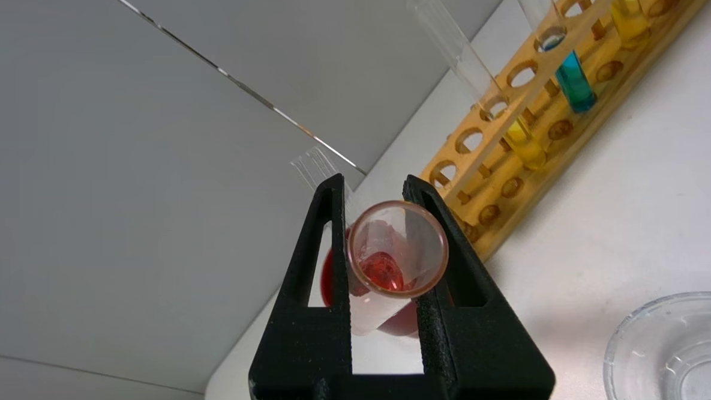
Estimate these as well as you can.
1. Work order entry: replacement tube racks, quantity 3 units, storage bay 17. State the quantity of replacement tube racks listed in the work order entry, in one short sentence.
The quantity listed is 3 units.
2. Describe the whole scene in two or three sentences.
A black two-fingered gripper holds a clear, round-rimmed container with red liquid in it above a white surface. Nearby, a wooden rack holds glass tubes with yellow and blue liquids, and part of a clear round dish shows at the right edge. A plain grey surface fills the left side of the view.
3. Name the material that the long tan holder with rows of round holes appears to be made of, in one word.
Wood
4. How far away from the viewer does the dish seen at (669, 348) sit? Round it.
Approximately 9 inches.
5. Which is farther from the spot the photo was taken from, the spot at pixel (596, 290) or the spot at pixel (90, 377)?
Looks like the spot at pixel (90, 377).
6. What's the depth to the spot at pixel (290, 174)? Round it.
It's roughly 18 inches from the lens.
